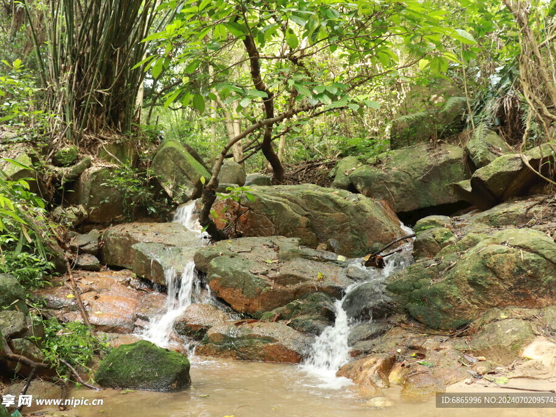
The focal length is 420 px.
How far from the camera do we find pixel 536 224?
5320mm

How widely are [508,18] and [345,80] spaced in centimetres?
314

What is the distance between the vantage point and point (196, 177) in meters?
7.76

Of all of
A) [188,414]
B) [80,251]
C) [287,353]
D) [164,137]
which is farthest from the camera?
[164,137]

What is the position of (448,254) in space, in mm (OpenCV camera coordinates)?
(1824, 497, 4423)

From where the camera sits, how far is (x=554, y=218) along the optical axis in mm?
5277

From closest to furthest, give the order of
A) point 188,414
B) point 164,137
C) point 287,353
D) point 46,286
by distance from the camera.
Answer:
1. point 188,414
2. point 287,353
3. point 46,286
4. point 164,137

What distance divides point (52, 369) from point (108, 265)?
3.11 metres

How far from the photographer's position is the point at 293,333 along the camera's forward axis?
4513 mm

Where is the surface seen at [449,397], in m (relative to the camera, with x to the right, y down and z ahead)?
(1.22, 1.34, 2.93)

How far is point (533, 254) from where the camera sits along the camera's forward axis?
3.72m

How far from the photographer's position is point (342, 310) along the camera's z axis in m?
4.82

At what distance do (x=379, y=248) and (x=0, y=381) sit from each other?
4918 millimetres

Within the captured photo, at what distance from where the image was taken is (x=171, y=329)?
4.97 metres

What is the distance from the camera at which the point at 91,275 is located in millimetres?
5944

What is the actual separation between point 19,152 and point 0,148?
0.29 m

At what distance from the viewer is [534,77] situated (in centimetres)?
543

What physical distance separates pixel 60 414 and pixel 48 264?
8.37 ft

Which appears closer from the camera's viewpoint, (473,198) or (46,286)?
(46,286)

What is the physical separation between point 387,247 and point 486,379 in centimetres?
330

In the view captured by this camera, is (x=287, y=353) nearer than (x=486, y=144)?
Yes

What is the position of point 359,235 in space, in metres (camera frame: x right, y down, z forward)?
(1.28, 0.42, 6.54)

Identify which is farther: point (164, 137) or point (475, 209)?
point (164, 137)
